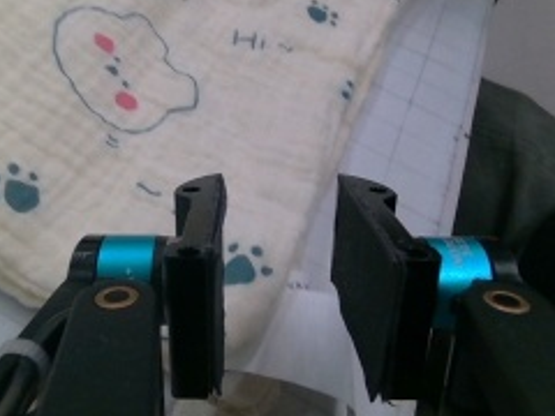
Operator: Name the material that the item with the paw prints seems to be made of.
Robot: Soft woven fabric, perhaps cotton
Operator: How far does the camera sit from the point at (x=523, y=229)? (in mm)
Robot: Around 315 mm.
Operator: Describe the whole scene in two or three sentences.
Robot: Two black gripper jaws with bright blue cylindrical parts reach into view from the bottom of the photo. Beneath them, a cream cloth printed with paw prints, a cartoon face and the word "Hi" lies over part of a white surface marked with grid lines. Something dark is at the right edge.
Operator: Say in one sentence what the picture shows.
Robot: The picture shows a black and blue gripper held open above a cream cloth with a cartoon and paw print pattern, next to a white gridded surface.
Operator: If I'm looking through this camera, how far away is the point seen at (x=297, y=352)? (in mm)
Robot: Around 139 mm.
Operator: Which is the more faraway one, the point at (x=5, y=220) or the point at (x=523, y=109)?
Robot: The point at (x=523, y=109).
